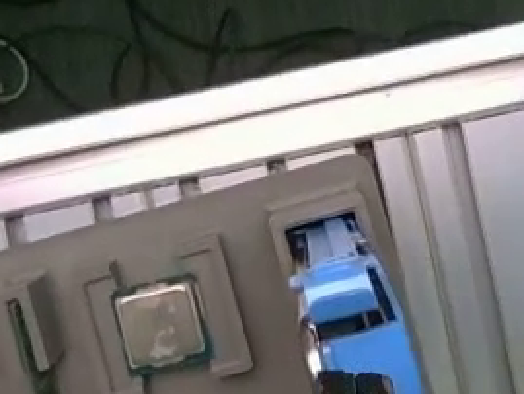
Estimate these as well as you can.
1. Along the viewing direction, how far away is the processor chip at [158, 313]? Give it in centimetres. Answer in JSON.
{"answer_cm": 32.2}
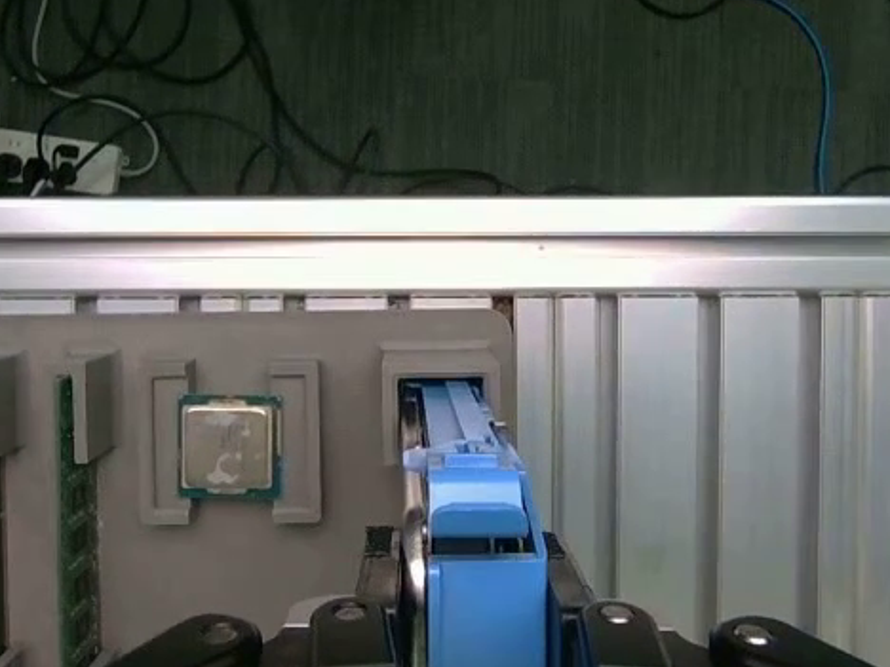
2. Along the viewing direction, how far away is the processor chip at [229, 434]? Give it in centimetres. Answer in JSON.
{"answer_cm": 26.8}
